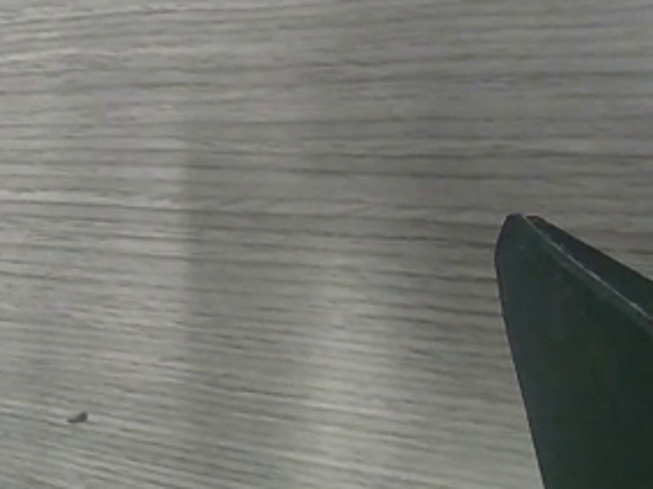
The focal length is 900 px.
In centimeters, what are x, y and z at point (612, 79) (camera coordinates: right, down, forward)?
(5.3, -3.1, 16.8)

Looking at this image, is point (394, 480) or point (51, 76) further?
point (51, 76)

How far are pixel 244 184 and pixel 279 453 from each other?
0.06 m

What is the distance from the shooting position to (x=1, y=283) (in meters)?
0.23

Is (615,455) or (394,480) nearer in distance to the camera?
(615,455)

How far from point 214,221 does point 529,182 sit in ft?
0.23

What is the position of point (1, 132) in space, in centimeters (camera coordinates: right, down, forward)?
(-8.4, -2.9, 22.4)

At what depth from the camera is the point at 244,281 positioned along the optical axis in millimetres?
201

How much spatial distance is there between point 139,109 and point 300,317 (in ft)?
0.20

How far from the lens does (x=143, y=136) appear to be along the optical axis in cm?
20.8

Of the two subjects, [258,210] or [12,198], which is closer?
[258,210]

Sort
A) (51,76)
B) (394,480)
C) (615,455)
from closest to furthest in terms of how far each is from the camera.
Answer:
(615,455)
(394,480)
(51,76)

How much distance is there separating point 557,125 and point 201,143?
0.08m

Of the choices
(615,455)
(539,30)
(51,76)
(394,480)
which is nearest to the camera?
(615,455)

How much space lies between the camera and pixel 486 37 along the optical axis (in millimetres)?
176

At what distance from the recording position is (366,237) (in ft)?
0.62

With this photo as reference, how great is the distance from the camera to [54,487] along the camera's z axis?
227 millimetres

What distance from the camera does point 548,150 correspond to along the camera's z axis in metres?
0.17

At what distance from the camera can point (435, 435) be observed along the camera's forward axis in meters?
0.19

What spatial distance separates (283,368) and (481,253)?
50mm

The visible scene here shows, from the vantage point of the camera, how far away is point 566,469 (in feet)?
0.41

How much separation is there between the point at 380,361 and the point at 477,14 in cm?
7.3

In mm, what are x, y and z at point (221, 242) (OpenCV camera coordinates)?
(-24, -1, 203)
